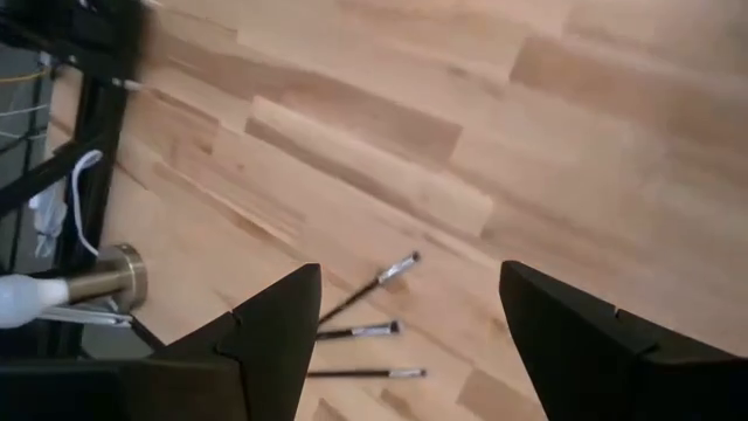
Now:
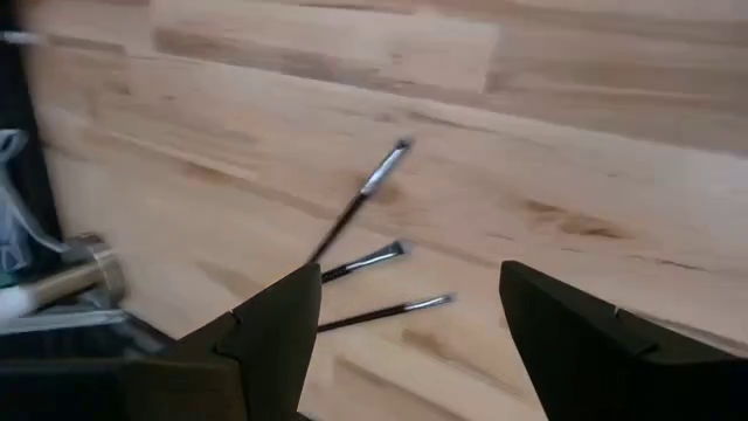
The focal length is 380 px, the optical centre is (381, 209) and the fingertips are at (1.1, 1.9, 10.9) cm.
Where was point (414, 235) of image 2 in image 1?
[409, 320]
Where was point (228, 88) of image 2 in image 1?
[293, 175]
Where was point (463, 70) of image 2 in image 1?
[468, 220]
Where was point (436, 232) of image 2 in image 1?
[426, 322]
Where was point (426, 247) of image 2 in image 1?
[416, 332]
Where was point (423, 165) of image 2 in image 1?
[427, 274]
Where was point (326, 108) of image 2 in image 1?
[366, 213]
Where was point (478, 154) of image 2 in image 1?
[467, 277]
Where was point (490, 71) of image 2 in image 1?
[485, 226]
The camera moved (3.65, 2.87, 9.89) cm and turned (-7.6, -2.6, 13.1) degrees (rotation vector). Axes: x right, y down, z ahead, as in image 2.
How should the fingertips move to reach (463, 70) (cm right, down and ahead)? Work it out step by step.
Match in image 1: (468, 220)
Lens distortion: small
Without the rotation = (468, 220) rotated by (7.6, 2.6, -13.1) degrees = (481, 147)
Shift in y = 147 − 70 = 77 px
Pixels from centre = 147 − 209 = -62 px
Depth = (focal length × move down − pixels from centre × move ahead) / shift = (380 × 2.87 − (-62) × 9.89) / 77 = (1090.6 − (-613.18)) / 77 = 1703.78 / 77 = 22.1 cm
Right of the camera = (x − centre x) × depth / focal length = (463 − 381) × 22.1 / 380 = 4.8 cm
Down from the camera = (y − centre y) × depth / focal length = (70 − 209) × 22.1 / 380 = -8.1 cm
Offset = (right, down, depth) − fingertips = (4.8, -8.1, 22.1) − (1.1, 1.9, 10.9) = (3.7, -10.0, 11.2) cm
Would closing now pinch that exact spot? no
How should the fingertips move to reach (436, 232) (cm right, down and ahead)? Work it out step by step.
Match in image 1: (426, 322)
Lens distortion: small
Without the rotation = (426, 322) rotated by (7.6, 2.6, -13.1) degrees = (460, 255)
Shift in x = 460 − 436 = 24 px
Pixels from centre = 460 − 381 = 79 px
Depth = (focal length × move right − pixels from centre × move ahead) / shift = (380 × 3.65 − 79 × 9.89) / 24 = (1387 − 781.31) / 24 = 605.69 / 24 = 25.2 cm
Right of the camera = (x − centre x) × depth / focal length = (436 − 381) × 25.2 / 380 = 3.6 cm
Down from the camera = (y − centre y) × depth / focal length = (232 − 209) × 25.2 / 380 = 1.5 cm
Offset = (right, down, depth) − fingertips = (3.6, 1.5, 25.2) − (1.1, 1.9, 10.9) = (2.5, -0.4, 14.3) cm
Would closing now pinch that exact spot? no
